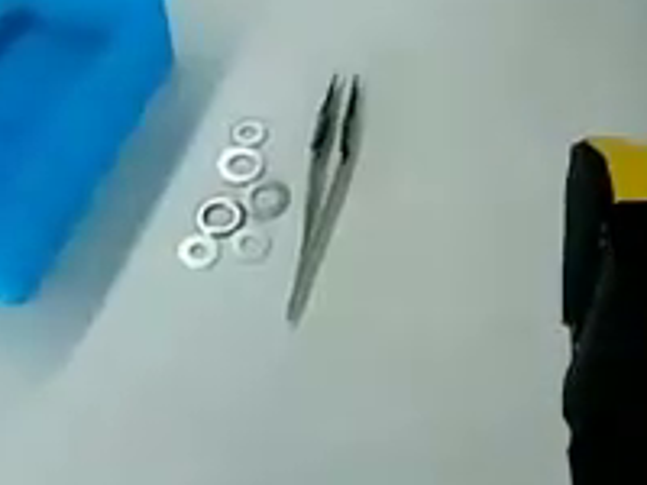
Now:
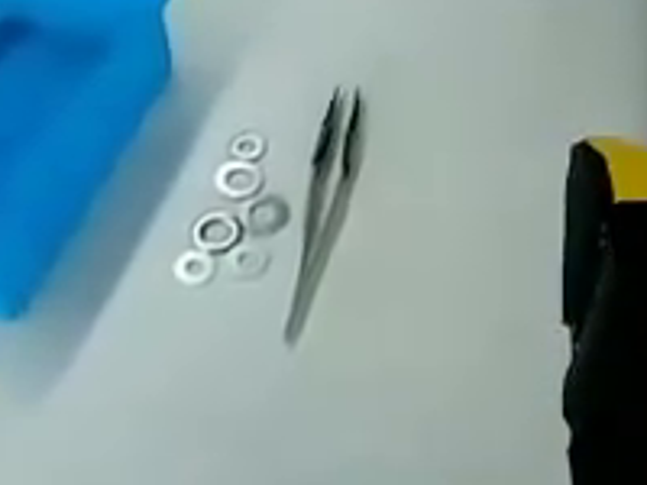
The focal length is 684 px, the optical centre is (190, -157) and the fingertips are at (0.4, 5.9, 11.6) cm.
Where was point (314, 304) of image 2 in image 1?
[315, 285]
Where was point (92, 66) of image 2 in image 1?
[94, 55]
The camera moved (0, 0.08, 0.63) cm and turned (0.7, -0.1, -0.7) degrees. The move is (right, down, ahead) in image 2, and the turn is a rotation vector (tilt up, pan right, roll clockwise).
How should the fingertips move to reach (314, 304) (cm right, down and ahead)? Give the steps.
Match in image 1: (315, 285)
Lens distortion: too large to triangulate
Depth by eye: about 19.8 cm
Right of the camera: about 4.3 cm
Down from the camera: about 16.3 cm
From the fingertips = (right, down, depth) - fingertips = (4.3, 16.3, 19.8) - (0.4, 5.9, 11.6) = (3.9, 10.4, 8.2) cm
Would the fingertips close on that exact spot? no
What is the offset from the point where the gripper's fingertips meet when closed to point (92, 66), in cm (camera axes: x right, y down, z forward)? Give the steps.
Match in image 1: (94, 55)
Lens distortion: small
Without the rotation = (94, 55) rotated by (-0.7, 0.1, 0.7) degrees = (92, 63)
Parallax in y = 63 - 66 = -3 px, too small to triangulate
Depth by eye: about 32.3 cm
Right of the camera: about -4.9 cm
Down from the camera: about 11.0 cm
From the fingertips = (right, down, depth) - fingertips = (-4.9, 11.0, 32.3) - (0.4, 5.9, 11.6) = (-5.3, 5.1, 20.7) cm
Would the fingertips close on that exact spot? no
